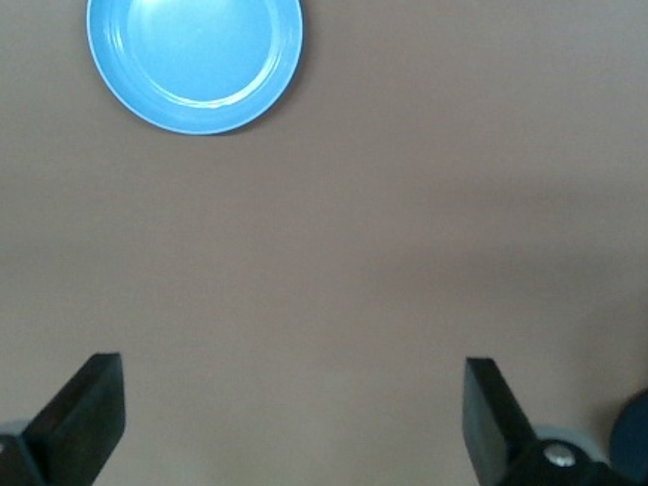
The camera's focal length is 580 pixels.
From the tips of the fingers, how far forward along the approach axis is the blue plate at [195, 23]? Tell me briefly. Answer: Still 40.7 centimeters.
What vertical jog, in the gripper's own frame, puts the fingertips in line with the blue plate? Answer in a sentence. Answer: Go 14.5 centimeters up.
What's the left-right separation from the fingertips to the blue plate? Tell me briefly. Answer: Approximately 12.1 centimeters left.
